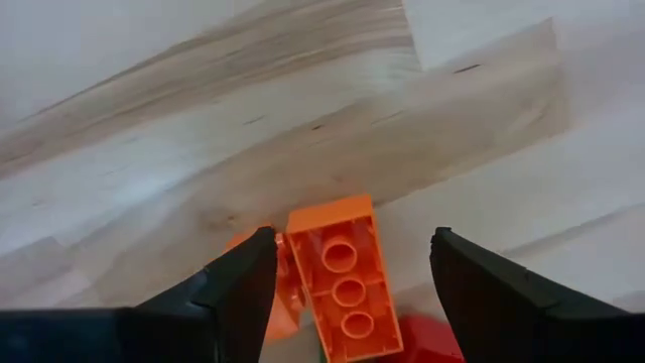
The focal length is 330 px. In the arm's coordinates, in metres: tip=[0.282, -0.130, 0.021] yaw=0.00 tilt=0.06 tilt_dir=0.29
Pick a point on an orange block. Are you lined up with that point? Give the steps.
Orange block: at (333, 235)
Going straight down, the gripper lands at: (352, 230)
Offset right in the image ~ -0.006 m
Offset up in the image ~ -0.002 m
Image right, in the arm's axes = (cos(yaw), sin(yaw)) = (cos(0.00), sin(0.00)) = (1.000, 0.000)
Image up, in the arm's axes = (-sin(yaw), cos(yaw)) = (0.000, 1.000)
Move = offset right * image right + offset up * image up = -0.006 * (1.000, 0.000) + (-0.002) * (0.000, 1.000) = (-0.006, -0.002) m
Goal = tip + move = (0.282, -0.130) + (-0.006, -0.002) = (0.276, -0.132) m
Length of the move = sqrt((-0.006)**2 + (-0.002)**2) = 0.006 m
Lined up (within 0.02 m)? 0.006 < 0.02, so yes
